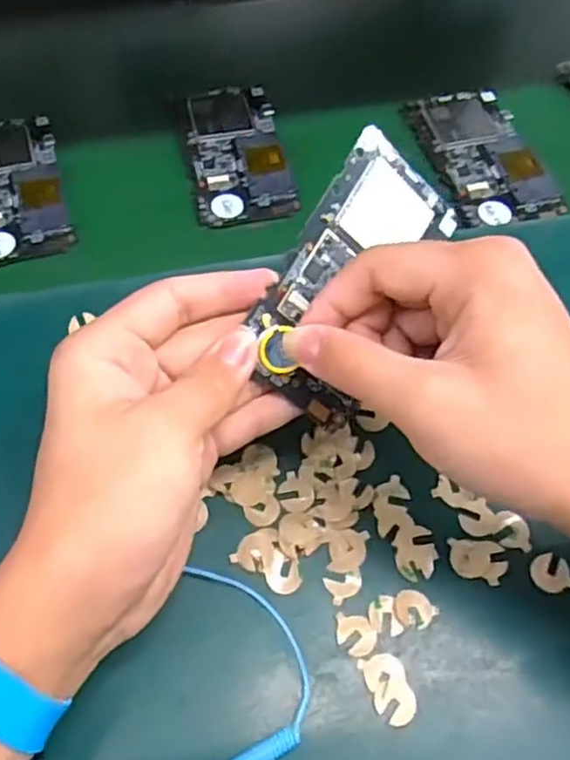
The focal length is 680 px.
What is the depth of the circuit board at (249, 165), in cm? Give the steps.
Opposite edges: (226, 87), (250, 222)
Physical span: about 9.2 cm
Span in the image = sqrt((250 - 226)^2 + (222 - 87)^2) = 137 px
Depth = focal length * physical span / span in the image = 680 * 9.2 / 137 = 45.7 cm
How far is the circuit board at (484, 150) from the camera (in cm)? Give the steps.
Opposite edges: (401, 108), (566, 211)
Physical span: about 13.0 cm
Span in the image = sqrt((566 - 401)^2 + (211 - 108)^2) = 195 px
Depth = focal length * physical span / span in the image = 680 * 13.0 / 195 = 45.3 cm
